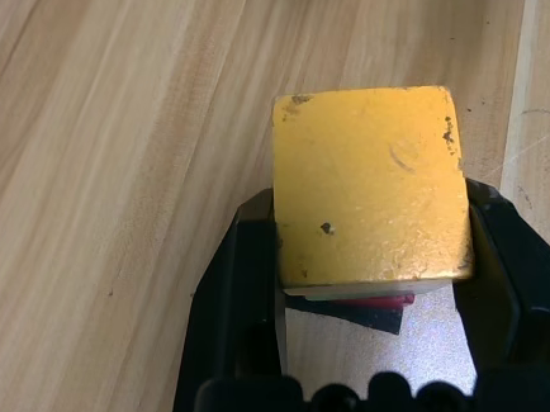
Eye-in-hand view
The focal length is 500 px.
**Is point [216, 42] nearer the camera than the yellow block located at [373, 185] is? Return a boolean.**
False

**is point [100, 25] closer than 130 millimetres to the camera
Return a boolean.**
False

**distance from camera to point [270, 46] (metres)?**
Maybe 0.244 metres.

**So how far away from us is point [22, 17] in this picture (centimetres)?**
Its depth is about 25.8 centimetres.

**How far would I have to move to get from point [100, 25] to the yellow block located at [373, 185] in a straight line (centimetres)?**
It comes to 20.5 centimetres.

